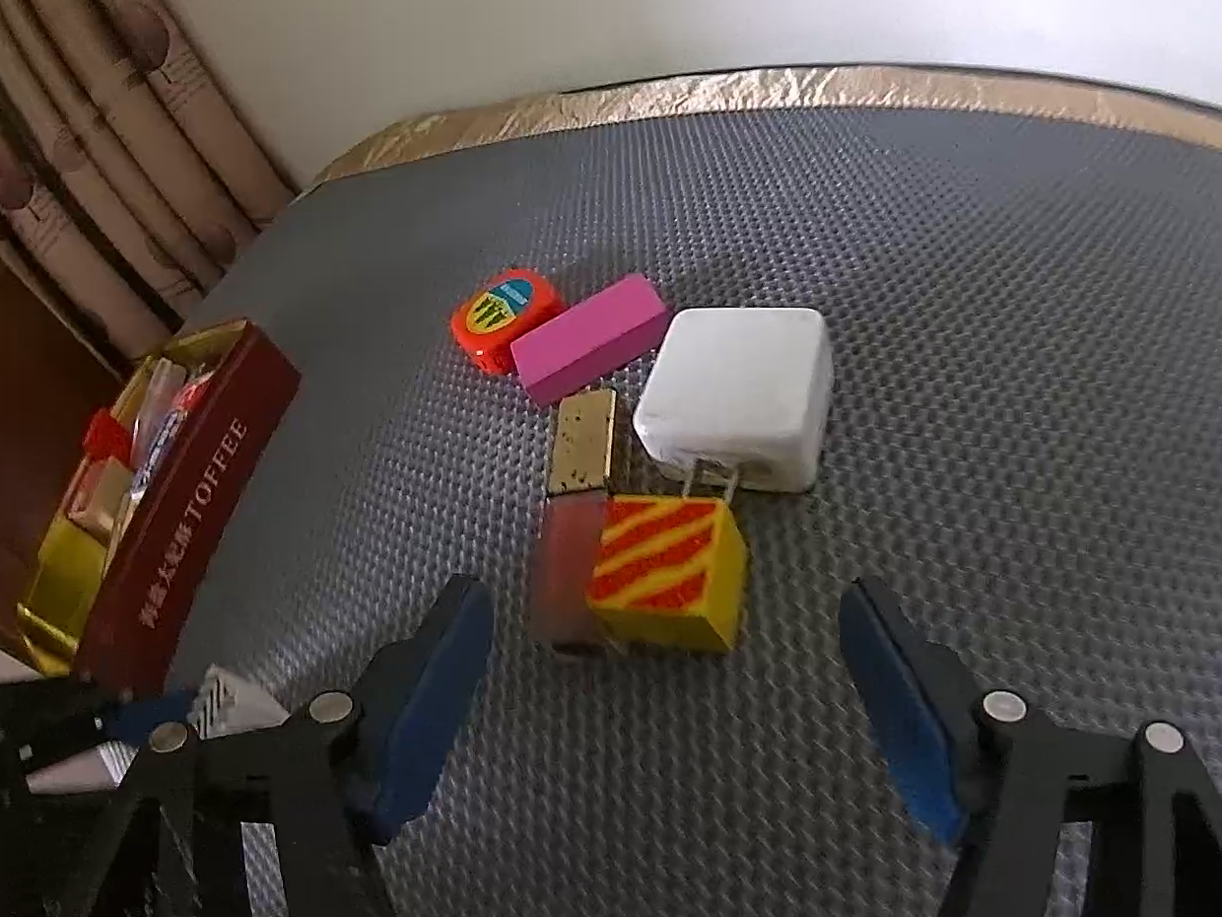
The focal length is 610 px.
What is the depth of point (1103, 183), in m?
0.203
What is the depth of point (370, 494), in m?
0.236
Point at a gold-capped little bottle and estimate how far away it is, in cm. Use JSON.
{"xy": [573, 516], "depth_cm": 17.1}
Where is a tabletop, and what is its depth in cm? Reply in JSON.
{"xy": [1010, 308], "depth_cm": 18.4}
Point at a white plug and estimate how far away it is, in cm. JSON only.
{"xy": [740, 392], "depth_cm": 16.5}
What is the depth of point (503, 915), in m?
0.124
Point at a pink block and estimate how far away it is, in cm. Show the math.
Position in the image: (588, 339)
Edge pixels: (518, 380), (662, 300)
Span in the image = sqrt((662 - 518)^2 + (380 - 300)^2) = 165 px
Actual span: about 6.1 cm
Distance = focal length * actual span / span in the image = 610 * 6.1 / 165 = 22.6 cm
